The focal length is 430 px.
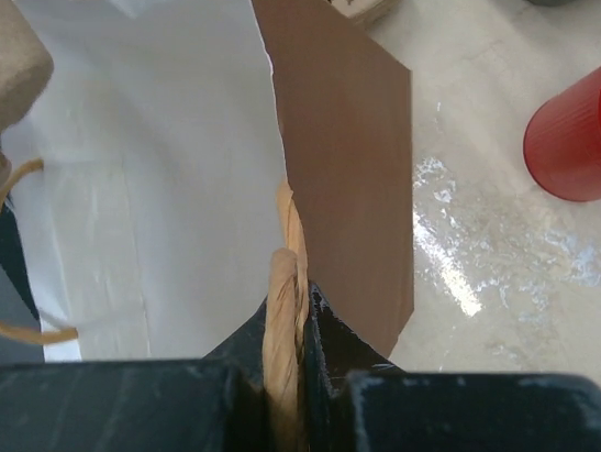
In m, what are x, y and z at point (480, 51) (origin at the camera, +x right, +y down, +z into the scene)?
(0.176, -0.170, 0.421)

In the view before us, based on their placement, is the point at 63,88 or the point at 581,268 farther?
the point at 581,268

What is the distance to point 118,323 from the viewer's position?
14.01 inches

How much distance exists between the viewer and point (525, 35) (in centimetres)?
41.6

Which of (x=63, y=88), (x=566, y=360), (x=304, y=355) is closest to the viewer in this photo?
(x=304, y=355)

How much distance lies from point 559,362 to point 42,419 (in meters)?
0.47

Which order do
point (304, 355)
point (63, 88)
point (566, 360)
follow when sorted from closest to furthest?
point (304, 355) → point (63, 88) → point (566, 360)

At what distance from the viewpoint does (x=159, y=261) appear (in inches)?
14.25

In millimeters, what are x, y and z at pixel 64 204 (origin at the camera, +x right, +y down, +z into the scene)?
(-188, -17, 344)

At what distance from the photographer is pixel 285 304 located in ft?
0.34

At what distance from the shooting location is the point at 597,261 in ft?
1.32

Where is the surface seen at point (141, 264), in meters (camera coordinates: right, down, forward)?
(-0.134, 0.032, 0.362)

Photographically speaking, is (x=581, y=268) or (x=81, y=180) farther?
(x=581, y=268)

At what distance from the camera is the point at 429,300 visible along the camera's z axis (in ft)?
1.39

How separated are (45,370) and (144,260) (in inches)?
13.65

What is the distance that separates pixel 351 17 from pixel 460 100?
0.460 feet

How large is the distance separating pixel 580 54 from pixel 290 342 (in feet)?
1.50

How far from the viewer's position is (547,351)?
40.7 centimetres

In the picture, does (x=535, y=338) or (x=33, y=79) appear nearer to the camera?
(x=33, y=79)

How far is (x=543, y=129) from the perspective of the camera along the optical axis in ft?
1.22

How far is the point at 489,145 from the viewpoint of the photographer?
418mm

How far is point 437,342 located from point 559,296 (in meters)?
0.12

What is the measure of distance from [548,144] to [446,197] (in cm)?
9.9
